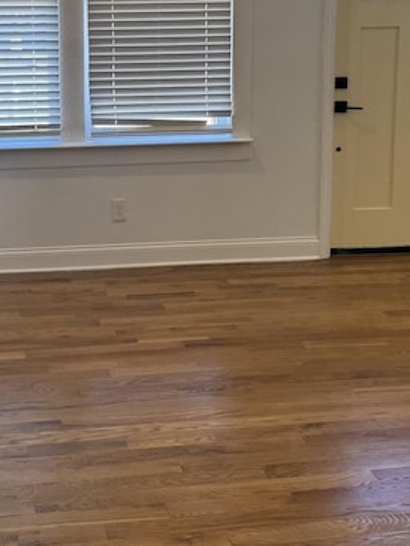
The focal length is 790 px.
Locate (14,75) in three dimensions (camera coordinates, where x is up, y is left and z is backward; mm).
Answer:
(1070, 1036, -4137)

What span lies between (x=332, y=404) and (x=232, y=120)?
1.91 meters

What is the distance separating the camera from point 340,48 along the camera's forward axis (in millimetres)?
4557

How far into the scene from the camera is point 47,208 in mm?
4393

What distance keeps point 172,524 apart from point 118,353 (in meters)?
1.17

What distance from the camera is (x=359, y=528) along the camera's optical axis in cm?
249

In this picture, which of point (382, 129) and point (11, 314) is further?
point (382, 129)

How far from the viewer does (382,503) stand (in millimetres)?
2619

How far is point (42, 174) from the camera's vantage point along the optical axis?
4328 millimetres

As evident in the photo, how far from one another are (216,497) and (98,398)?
0.73 metres

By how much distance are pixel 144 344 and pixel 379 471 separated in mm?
1225

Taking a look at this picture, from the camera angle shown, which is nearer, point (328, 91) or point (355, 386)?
point (355, 386)

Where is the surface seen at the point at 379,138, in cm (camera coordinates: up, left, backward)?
(81, -102, -478)

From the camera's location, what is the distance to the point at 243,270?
4645 mm

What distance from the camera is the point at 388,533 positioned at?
2.48 m

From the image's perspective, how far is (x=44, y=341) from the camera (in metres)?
3.61

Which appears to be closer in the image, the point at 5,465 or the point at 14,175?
the point at 5,465

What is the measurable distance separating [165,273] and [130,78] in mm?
1117

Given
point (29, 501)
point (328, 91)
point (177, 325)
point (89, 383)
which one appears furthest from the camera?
point (328, 91)

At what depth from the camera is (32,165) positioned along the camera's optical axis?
4.29m

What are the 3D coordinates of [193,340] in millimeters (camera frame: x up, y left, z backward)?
(-293, 59, -3701)

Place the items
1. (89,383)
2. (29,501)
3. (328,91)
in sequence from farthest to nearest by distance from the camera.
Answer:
(328,91)
(89,383)
(29,501)

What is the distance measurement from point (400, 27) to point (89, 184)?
2.02 metres
